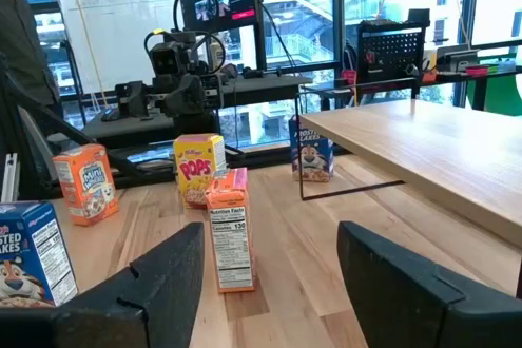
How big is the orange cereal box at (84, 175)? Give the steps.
True span: about 12.7 cm
Opposite edges: (77, 148), (97, 220)
Span in the image = sqrt((97 - 77)^2 + (220 - 148)^2) = 75 px
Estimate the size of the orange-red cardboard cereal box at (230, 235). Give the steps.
True span: about 13.3 cm
Opposite edges: (225, 170), (235, 291)
Span in the image = sqrt((235 - 225)^2 + (291 - 170)^2) = 121 px
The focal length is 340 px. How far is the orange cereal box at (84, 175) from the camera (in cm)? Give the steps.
Depth = focal length * true span / span in the image = 340 * 12.7 / 75 = 57.6 cm
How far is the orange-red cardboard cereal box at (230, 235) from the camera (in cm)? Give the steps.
Depth = focal length * true span / span in the image = 340 * 13.3 / 121 = 37.4 cm
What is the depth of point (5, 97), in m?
0.650
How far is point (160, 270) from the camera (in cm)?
7.2
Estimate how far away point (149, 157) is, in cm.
89.2
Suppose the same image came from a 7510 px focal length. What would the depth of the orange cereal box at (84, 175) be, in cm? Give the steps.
Depth = focal length * true span / span in the image = 7510 * 12.7 / 75 = 1271.7 cm
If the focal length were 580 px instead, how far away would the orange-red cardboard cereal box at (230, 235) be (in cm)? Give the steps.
Depth = focal length * true span / span in the image = 580 * 13.3 / 121 = 63.8 cm
